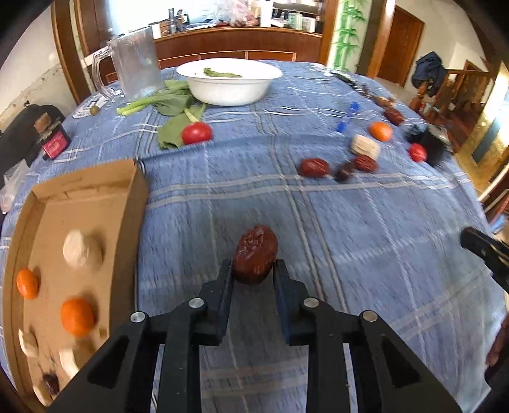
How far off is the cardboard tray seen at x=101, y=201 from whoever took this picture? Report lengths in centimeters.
About 16.1 cm.
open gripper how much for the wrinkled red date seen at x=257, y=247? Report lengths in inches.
About 0.9 in.
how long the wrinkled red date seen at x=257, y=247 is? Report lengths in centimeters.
About 3.7 cm.
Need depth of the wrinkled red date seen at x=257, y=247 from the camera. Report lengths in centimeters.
About 11.0 cm.
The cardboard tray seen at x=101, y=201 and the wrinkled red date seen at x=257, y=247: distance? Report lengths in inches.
About 6.8 in.
